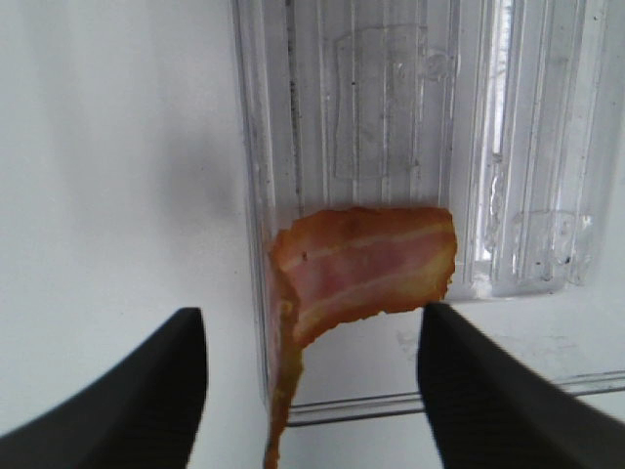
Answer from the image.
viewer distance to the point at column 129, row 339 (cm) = 18.5
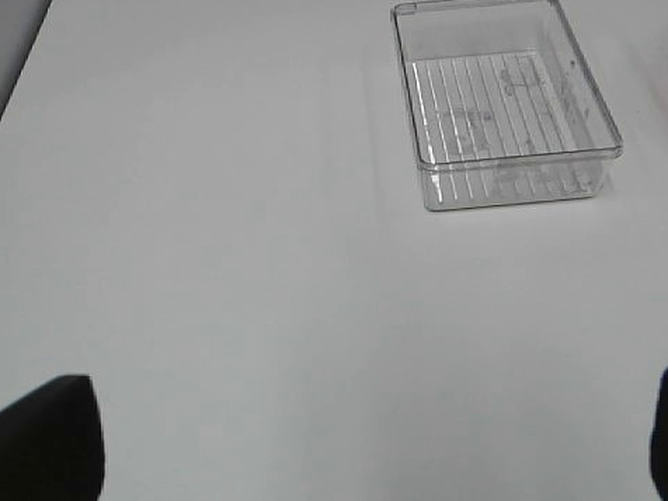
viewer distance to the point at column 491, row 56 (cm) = 58.2
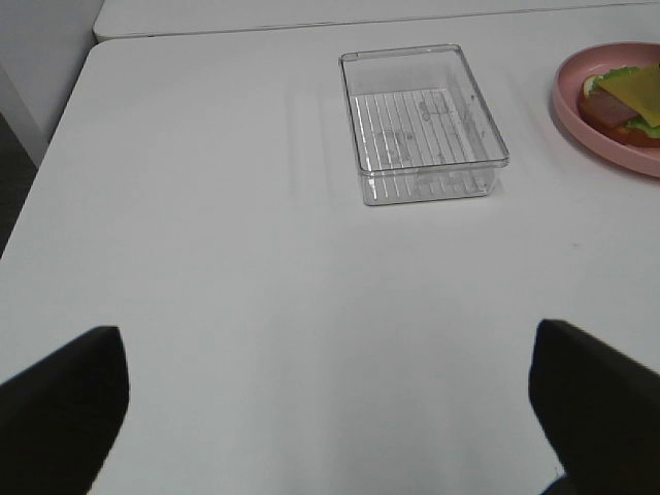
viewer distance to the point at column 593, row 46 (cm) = 58.5
